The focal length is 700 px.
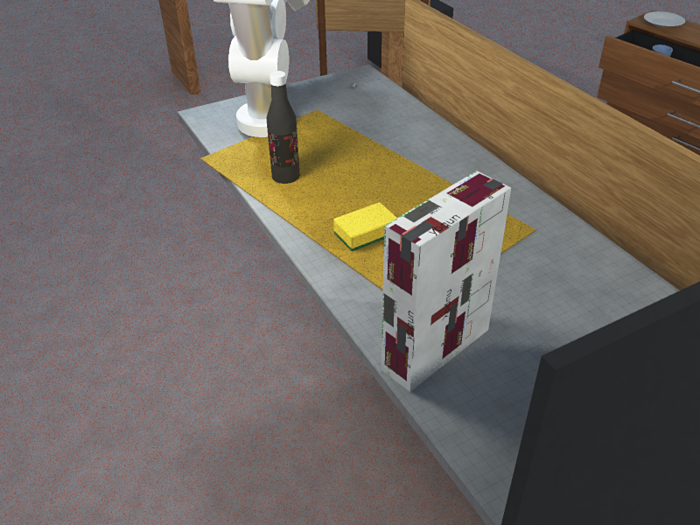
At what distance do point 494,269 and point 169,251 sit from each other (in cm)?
189.5

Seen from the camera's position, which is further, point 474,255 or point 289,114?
point 289,114

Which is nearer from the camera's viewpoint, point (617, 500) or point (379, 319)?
point (617, 500)

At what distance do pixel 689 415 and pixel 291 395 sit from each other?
4.665 feet

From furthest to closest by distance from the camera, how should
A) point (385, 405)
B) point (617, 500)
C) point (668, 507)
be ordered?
point (385, 405), point (668, 507), point (617, 500)

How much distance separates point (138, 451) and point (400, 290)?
4.456 feet

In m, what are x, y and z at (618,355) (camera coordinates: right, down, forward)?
(0.264, 0.092, 0.694)

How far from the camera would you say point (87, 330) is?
2392mm

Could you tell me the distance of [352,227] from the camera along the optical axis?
4.276ft

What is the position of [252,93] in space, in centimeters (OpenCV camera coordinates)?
(-22.0, -38.2, 158.7)

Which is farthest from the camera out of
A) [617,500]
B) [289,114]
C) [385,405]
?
[385,405]

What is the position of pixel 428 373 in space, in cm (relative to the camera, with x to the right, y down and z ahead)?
(11.8, 16.7, 106.3)

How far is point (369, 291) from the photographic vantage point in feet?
4.008

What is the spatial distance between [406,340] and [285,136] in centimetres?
59.1

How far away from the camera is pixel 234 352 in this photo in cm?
230.7

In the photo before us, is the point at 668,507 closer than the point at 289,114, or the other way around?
the point at 668,507

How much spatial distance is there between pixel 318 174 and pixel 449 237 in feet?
2.111

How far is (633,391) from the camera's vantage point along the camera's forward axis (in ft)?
2.508

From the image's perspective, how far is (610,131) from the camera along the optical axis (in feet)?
4.586

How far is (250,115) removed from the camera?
1.633 metres

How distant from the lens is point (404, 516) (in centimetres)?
184.9

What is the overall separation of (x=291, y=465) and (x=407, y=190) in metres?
0.928

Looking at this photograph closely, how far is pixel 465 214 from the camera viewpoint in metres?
0.921
